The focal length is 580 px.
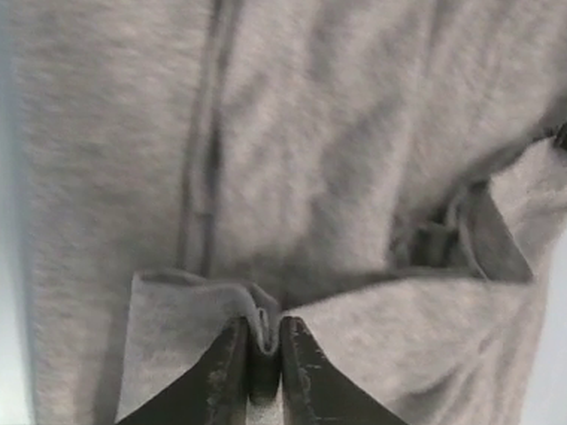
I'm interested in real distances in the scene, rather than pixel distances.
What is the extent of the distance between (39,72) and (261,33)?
5.7cm

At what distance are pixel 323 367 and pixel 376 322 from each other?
0.089 metres

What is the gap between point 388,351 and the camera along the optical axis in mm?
202

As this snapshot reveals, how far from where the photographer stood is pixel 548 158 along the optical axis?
0.259 metres

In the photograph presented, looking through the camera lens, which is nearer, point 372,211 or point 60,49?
point 60,49

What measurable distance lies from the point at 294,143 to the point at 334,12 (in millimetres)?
38

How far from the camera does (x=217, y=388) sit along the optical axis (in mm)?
95

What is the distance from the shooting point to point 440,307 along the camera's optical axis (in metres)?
0.208

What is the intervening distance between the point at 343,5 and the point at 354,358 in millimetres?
110

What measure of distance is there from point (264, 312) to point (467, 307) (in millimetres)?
98

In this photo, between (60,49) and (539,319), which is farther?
(539,319)

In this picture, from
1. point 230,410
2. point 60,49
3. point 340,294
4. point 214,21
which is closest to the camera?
point 230,410

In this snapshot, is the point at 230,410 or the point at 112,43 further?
the point at 112,43

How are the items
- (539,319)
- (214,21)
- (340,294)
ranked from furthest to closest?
(539,319)
(340,294)
(214,21)

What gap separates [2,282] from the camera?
14.7cm

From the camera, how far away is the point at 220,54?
153 mm

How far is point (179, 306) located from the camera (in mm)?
151

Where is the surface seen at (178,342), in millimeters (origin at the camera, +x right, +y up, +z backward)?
(-28, -34, -154)

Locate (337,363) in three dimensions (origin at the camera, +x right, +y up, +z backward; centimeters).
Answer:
(1.8, -4.9, -19.0)

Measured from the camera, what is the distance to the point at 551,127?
0.263 metres

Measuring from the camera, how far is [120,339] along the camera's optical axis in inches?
6.17

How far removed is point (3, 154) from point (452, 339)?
16.5 cm

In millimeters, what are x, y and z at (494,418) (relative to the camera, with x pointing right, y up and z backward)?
(109, -106, -299)
